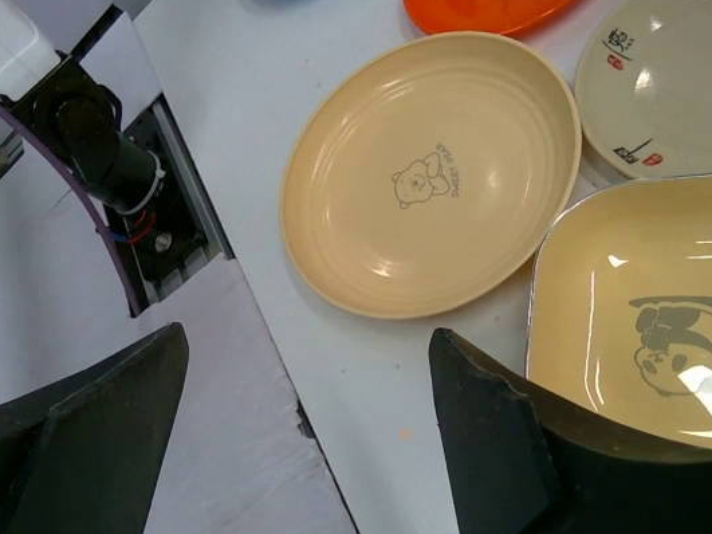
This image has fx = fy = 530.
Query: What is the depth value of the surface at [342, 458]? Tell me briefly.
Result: 32.1 cm.
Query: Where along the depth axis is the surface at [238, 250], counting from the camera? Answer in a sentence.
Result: I'd estimate 42.3 cm.
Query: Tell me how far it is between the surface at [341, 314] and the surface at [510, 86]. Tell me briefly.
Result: Straight line: 18.3 cm.
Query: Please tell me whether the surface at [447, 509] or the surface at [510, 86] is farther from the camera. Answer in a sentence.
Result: The surface at [510, 86] lies farther out.
